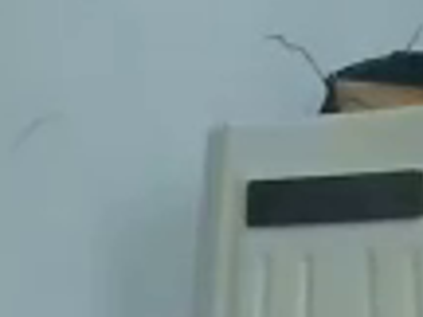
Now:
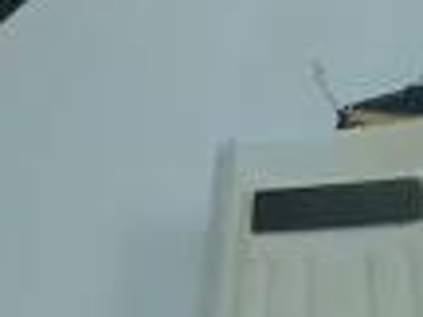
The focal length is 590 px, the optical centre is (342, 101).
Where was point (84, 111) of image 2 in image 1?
out of view
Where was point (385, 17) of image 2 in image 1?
out of view
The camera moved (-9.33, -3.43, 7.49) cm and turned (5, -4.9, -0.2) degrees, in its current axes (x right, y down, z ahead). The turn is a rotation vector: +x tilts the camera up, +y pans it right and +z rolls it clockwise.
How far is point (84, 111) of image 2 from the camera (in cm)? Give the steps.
Same point in image 1: out of view, so can't triangulate
Depth: about 21.0 cm
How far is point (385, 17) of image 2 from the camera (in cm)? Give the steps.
Same point in image 1: out of view, so can't triangulate
Depth: about 18.1 cm
